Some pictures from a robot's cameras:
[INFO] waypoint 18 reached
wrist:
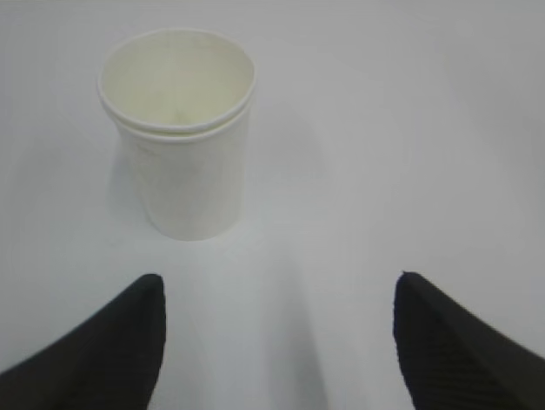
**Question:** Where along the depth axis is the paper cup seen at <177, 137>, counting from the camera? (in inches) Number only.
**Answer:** 6.6

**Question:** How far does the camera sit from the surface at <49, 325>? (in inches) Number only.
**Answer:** 7.7

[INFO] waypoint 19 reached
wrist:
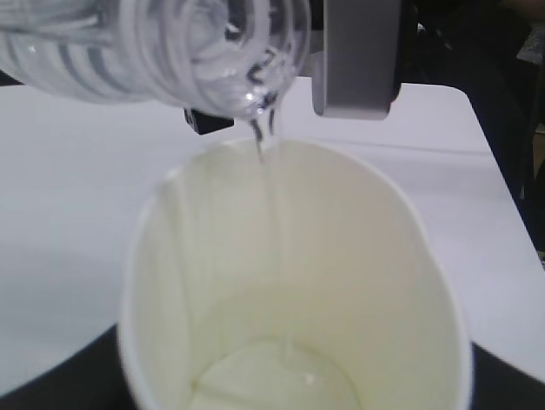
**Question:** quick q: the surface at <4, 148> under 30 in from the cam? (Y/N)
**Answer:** Y

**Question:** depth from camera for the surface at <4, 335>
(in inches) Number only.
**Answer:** 9.2

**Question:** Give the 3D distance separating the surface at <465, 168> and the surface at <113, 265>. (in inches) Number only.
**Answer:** 11.6

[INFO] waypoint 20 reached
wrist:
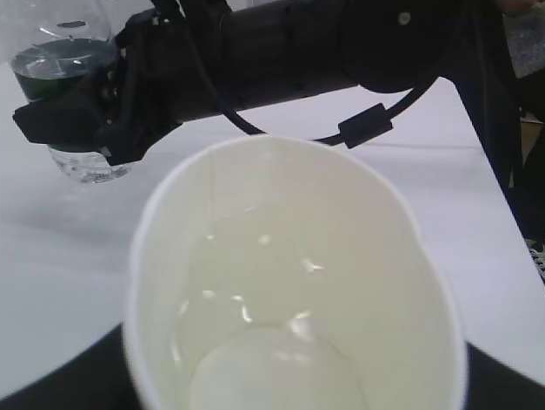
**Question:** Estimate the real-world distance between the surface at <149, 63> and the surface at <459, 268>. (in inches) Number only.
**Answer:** 8.5

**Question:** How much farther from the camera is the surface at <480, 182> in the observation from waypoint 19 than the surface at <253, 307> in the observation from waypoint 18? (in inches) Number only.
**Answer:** 5.8

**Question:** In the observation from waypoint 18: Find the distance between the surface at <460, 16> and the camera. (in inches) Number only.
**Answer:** 17.0

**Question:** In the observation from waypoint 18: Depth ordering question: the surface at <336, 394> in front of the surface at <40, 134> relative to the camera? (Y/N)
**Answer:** Y

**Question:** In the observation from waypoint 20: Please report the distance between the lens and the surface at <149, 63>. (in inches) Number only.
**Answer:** 8.6

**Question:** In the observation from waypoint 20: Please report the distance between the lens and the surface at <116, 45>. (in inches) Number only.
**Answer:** 8.9

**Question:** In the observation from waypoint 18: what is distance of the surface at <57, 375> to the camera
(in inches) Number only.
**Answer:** 2.9

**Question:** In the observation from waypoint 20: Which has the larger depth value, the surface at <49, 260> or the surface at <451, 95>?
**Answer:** surface at <451, 95>

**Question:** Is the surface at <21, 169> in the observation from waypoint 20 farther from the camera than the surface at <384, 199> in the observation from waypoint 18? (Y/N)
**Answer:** Y

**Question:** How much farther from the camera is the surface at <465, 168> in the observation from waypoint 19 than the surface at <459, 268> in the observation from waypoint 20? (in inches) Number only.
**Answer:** 4.1

